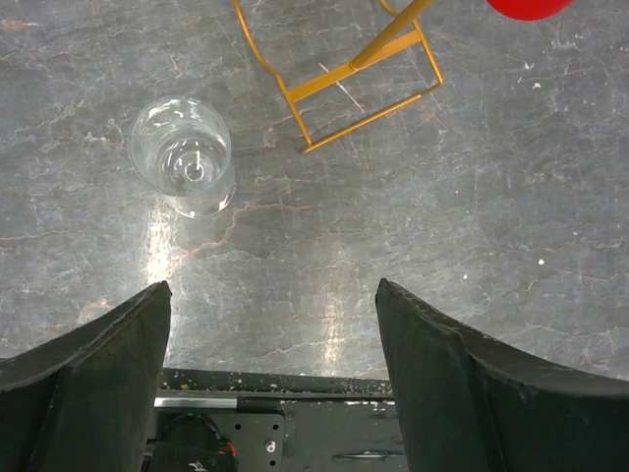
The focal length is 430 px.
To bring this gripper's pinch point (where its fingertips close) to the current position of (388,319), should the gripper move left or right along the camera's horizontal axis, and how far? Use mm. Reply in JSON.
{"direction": "right", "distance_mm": 37}

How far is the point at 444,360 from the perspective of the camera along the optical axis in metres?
0.092

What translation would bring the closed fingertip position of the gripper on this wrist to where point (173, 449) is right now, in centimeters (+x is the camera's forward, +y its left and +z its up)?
(17.8, 9.7, -15.0)

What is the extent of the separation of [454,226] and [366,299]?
0.130m

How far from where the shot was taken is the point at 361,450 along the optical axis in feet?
1.572

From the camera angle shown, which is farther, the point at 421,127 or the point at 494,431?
the point at 421,127

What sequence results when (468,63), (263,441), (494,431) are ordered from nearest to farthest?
(494,431)
(263,441)
(468,63)

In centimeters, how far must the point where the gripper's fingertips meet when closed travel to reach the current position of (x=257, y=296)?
30.4

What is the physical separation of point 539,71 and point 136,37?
442 millimetres

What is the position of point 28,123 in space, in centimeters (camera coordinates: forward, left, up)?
(38.6, 27.5, 10.8)

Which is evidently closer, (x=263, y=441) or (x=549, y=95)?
(x=263, y=441)

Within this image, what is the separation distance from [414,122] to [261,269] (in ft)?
0.755

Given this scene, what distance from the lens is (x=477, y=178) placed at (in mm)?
495

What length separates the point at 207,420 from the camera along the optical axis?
0.430 meters

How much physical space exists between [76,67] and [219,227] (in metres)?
0.208

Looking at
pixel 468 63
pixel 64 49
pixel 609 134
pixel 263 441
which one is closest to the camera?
pixel 64 49

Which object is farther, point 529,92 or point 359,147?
point 529,92

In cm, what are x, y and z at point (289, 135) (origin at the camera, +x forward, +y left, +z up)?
(44.4, 2.7, 10.5)

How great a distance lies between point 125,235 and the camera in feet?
1.352

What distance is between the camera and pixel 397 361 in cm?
12.6

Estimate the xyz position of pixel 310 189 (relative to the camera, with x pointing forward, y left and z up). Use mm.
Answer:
(452, 6, 49)

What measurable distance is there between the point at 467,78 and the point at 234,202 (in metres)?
0.292

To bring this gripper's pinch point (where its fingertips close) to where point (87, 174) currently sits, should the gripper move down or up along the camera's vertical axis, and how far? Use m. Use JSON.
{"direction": "up", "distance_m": 0.079}

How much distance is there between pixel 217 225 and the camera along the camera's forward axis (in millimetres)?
432

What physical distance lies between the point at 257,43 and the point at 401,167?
19.9cm

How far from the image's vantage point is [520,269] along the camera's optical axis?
51.4 centimetres

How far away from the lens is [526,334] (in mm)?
521
